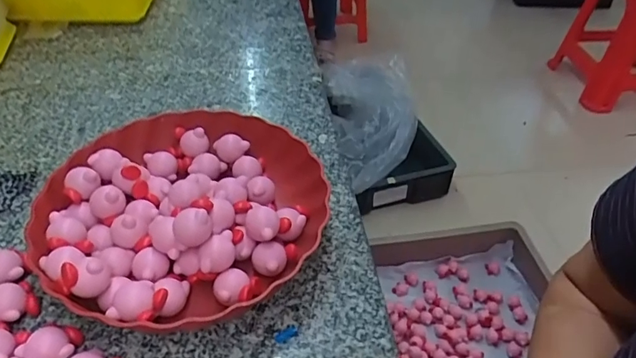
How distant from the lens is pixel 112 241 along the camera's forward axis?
1.335 feet

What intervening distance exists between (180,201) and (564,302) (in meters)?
0.32

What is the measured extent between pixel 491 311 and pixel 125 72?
3.326ft

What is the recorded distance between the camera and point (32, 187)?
0.50 metres

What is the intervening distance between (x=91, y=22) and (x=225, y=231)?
0.59 metres

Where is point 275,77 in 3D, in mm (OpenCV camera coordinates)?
(-59, -141, 678)

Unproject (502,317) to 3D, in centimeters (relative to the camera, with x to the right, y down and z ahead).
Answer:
(46.4, 34.7, 122.1)

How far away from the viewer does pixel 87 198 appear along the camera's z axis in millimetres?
435

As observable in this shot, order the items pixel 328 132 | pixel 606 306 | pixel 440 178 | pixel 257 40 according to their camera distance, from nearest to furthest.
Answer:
1. pixel 606 306
2. pixel 328 132
3. pixel 257 40
4. pixel 440 178

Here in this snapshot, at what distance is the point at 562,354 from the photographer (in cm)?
32.1

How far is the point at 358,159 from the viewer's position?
1533 millimetres

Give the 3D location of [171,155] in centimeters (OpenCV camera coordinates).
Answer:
(-15.0, -2.4, 49.8)

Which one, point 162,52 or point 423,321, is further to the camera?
point 423,321

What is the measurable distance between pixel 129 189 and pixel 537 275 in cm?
122.8

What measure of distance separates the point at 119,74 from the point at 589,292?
62.0cm

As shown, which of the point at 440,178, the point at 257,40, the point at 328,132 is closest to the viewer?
the point at 328,132

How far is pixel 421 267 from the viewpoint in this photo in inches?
51.65

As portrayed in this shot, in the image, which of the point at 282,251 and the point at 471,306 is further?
the point at 471,306

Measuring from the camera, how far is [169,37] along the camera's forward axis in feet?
2.54

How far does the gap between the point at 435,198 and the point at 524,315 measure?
0.47m

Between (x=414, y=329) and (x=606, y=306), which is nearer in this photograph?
(x=606, y=306)

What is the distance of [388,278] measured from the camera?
51.45 inches

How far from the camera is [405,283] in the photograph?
51.09 inches
